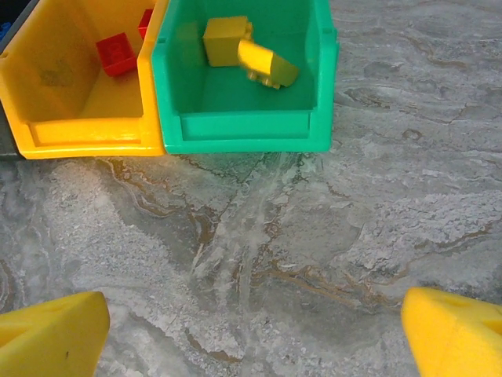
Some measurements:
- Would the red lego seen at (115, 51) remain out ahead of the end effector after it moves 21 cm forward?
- yes
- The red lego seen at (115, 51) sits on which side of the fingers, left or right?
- With the gripper as reference, the red lego seen at (115, 51) sits to the left.
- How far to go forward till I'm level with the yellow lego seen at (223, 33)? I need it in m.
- Moving straight along its axis, the tool tip reaches the level of the yellow lego seen at (223, 33) after 0.250 m.
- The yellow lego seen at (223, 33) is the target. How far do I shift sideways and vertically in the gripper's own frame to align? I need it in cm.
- The in-plane displacement from the gripper axis to the yellow lego seen at (223, 33) amounts to 2.6 cm left and 8.2 cm up.
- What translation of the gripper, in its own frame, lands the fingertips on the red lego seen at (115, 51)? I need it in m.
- Measured from the fingertips in the end effector's frame, the red lego seen at (115, 51) lies 0.137 m left, 0.067 m up and 0.266 m forward.
